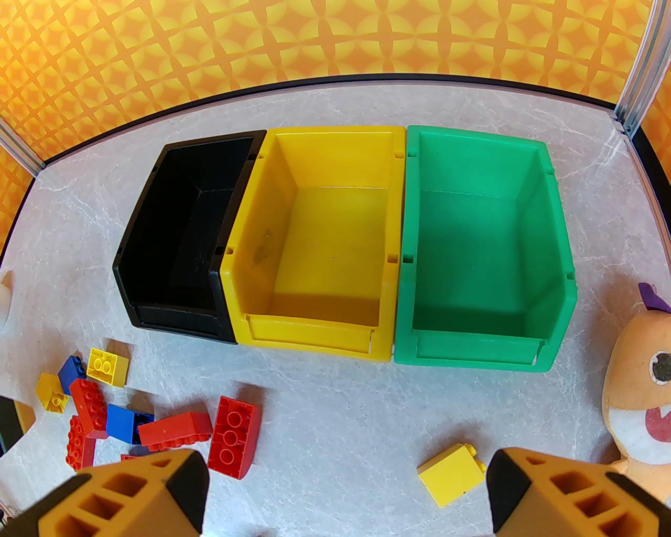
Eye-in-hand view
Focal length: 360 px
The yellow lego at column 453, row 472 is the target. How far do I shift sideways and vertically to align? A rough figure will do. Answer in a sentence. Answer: Move 8 cm to the right and 12 cm down.
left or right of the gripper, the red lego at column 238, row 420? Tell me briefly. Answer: Hmm, left.
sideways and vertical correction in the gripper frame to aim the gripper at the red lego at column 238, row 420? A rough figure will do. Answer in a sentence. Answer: To center the red lego at column 238, row 420 on the tool axis, the gripper moves 8 cm to the left and 13 cm down.
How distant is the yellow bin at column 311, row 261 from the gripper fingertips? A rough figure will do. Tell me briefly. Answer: Roughly 24 cm.
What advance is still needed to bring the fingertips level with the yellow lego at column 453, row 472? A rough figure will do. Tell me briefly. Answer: Around 7 cm to go.
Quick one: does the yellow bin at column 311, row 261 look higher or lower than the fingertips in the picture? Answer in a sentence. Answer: The yellow bin at column 311, row 261 is higher in the picture.
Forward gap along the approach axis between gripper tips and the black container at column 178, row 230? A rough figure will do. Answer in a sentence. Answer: I'd say 27 cm.
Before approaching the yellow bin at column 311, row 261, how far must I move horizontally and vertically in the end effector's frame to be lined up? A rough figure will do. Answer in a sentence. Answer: In the gripper's frame, pointing the fingers straight at the yellow bin at column 311, row 261 calls for a shift of 3 cm to the left and 4 cm down.
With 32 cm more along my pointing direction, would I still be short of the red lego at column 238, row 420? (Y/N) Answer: N
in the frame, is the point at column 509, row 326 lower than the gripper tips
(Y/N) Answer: N.
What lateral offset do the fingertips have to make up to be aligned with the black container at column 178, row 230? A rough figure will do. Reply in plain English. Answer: For the black container at column 178, row 230: 17 cm to the left.
